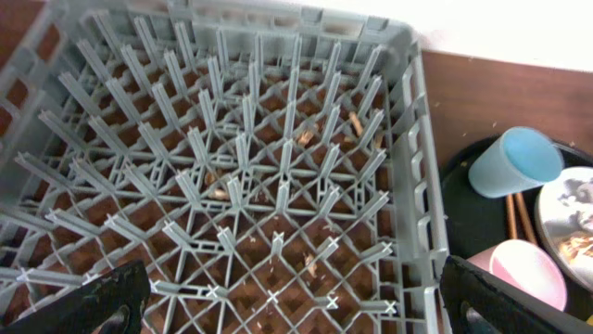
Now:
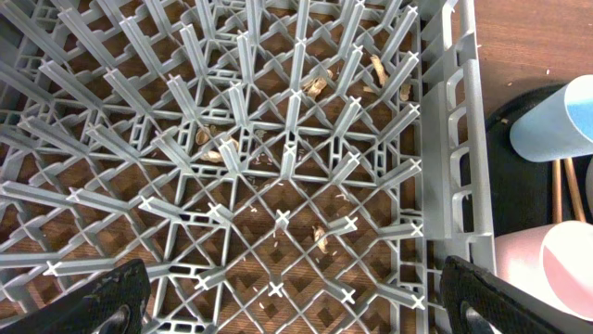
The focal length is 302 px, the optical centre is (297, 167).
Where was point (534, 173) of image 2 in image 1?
[490, 206]
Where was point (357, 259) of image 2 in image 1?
[341, 279]
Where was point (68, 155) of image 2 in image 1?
[96, 193]
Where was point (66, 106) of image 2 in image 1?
[97, 153]
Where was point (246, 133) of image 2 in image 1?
[247, 174]
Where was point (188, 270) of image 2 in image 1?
[195, 291]
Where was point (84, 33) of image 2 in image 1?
[120, 94]
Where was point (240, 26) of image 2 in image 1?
[243, 90]
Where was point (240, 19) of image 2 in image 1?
[243, 84]
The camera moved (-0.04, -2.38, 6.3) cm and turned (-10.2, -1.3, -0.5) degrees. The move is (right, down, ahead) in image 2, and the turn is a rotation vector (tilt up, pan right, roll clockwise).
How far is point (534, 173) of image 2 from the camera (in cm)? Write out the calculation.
Same point in image 1: (490, 206)
Lens distortion: small
With the camera's turn undone = (490, 206) rotated by (10.2, 1.3, 0.5) degrees = (498, 154)
Parallax in x = 498 − 534 = -36 px
Pixels from centre = 498 − 297 = 201 px
Depth = (focal length × move right − pixels from centre × move ahead) ÷ parallax = (302 × (-0.04) − 201 × 6.3) ÷ (-36) = (-12.08 − 1266.3) ÷ (-36) = -1278.38 ÷ (-36) = 35.5 cm
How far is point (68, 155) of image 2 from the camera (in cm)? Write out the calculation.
Same point in image 1: (96, 193)
Lens distortion: small
With the camera's turn undone = (96, 193) rotated by (10.2, 1.3, 0.5) degrees = (106, 137)
Parallax in x = 106 − 68 = 38 px
Pixels from centre = 106 − 297 = -191 px
Depth = (focal length × move right − pixels from centre × move ahead) ÷ parallax = (302 × (-0.04) − (-191) × 6.3) ÷ 38 = (-12.08 − (-1203.3)) ÷ 38 = 1191.22 ÷ 38 = 31.3 cm
